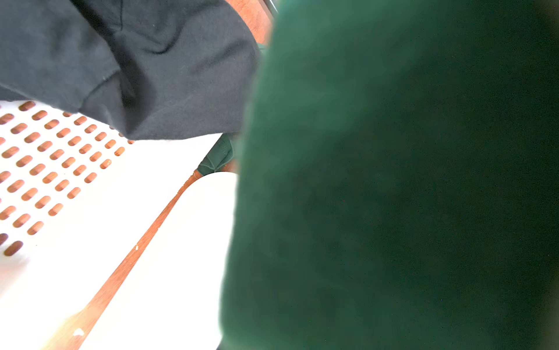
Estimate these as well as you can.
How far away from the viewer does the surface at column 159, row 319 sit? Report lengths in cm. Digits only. 19.3
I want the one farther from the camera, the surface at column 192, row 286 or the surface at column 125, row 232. surface at column 192, row 286
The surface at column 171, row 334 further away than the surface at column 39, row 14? Yep.
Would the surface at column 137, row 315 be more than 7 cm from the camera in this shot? Yep.
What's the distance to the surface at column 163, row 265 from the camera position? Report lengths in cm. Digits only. 20.1
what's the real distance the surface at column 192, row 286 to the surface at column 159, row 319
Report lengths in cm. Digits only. 3.8
